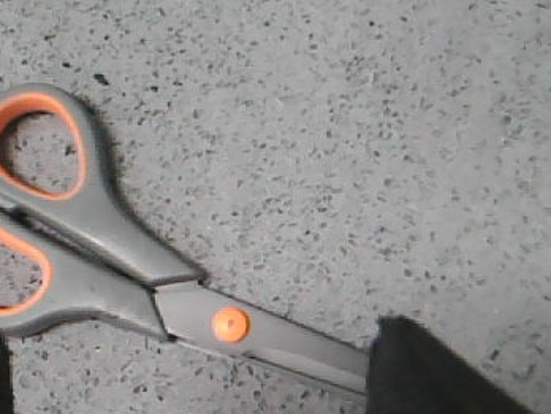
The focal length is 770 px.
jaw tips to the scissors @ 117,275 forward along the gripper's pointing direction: 10.6 cm
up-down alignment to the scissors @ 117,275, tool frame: down: 3.8 cm
